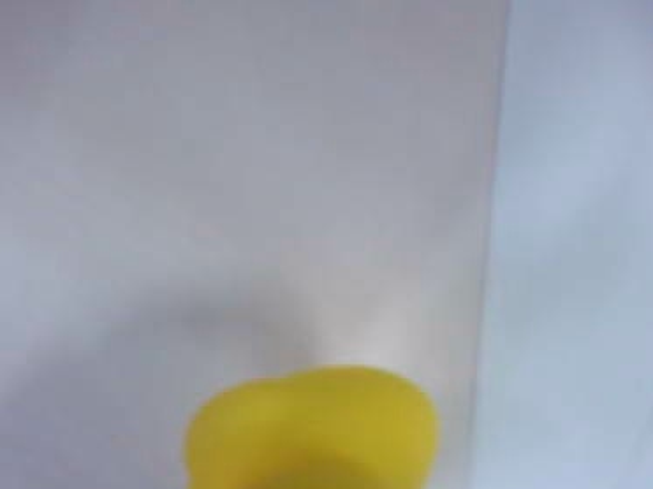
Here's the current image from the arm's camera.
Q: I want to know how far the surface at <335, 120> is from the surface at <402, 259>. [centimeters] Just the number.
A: 2.5
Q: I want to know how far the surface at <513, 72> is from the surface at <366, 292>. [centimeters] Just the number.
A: 4.3
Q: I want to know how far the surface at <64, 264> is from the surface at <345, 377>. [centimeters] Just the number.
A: 5.8
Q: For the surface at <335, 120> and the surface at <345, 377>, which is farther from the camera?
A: surface at <335, 120>
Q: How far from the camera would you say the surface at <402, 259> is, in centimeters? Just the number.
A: 13.1
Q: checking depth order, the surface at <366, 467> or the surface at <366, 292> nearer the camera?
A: surface at <366, 467>
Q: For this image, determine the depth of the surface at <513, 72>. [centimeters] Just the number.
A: 12.3
